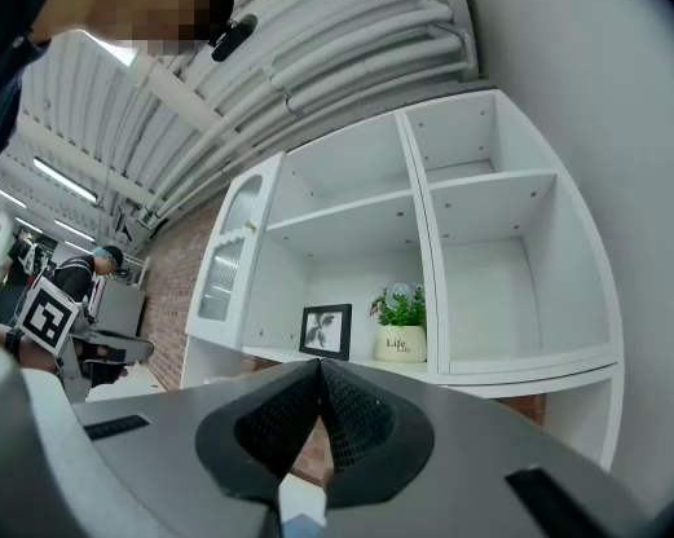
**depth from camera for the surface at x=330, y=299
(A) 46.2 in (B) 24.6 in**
(B)

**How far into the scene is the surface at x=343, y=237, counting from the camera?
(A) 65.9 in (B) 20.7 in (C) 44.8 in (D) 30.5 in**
(B)

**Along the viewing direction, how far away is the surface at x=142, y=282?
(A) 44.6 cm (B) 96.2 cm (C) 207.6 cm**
(C)

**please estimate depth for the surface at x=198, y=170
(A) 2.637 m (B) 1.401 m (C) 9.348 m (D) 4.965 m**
(B)

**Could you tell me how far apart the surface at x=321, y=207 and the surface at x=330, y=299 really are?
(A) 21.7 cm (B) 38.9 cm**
(B)

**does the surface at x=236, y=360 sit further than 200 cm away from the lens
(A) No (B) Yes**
(A)

